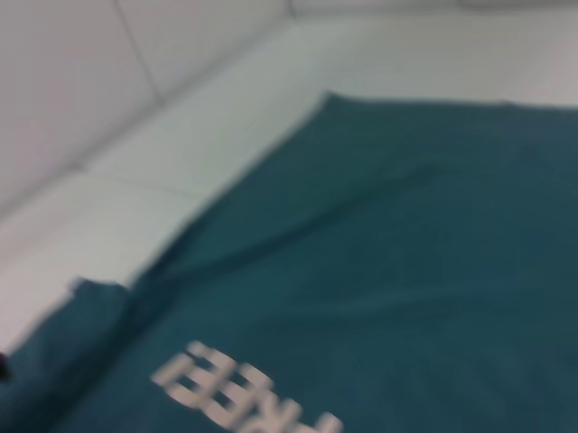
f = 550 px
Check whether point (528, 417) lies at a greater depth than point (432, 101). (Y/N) N
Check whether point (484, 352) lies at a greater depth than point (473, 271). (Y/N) N
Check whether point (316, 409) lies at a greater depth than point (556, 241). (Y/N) N
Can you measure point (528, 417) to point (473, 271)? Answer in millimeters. 141
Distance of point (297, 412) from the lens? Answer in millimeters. 411
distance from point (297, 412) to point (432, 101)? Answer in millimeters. 474
